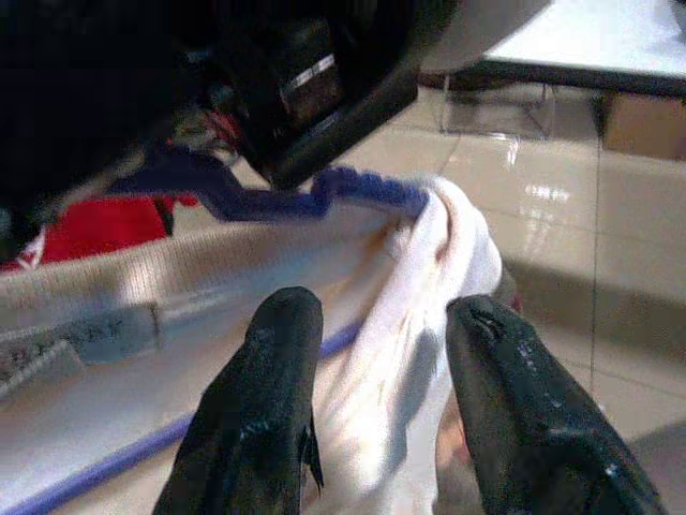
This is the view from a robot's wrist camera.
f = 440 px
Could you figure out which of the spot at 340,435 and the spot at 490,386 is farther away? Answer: the spot at 340,435
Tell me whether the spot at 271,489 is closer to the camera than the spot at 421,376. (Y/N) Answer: Y
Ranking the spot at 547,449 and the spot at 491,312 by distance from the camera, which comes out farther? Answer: the spot at 491,312
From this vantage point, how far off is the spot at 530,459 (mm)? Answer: 63 millimeters
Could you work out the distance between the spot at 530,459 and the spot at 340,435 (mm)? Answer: 58 millimeters
